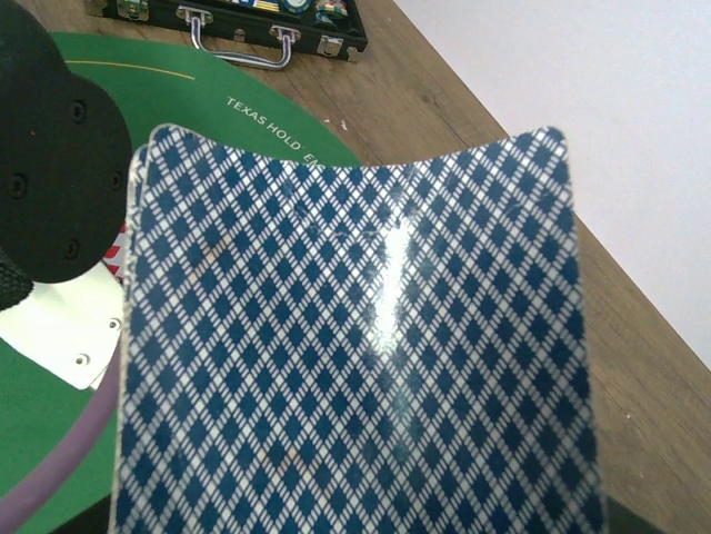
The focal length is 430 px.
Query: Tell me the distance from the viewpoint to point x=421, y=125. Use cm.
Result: 53 cm
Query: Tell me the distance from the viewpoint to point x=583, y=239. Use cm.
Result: 55 cm
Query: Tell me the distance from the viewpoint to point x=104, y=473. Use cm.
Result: 26 cm
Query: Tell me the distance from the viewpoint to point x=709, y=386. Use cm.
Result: 51 cm
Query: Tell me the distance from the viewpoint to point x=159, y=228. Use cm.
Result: 5 cm
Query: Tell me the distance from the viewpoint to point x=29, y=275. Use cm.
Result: 11 cm
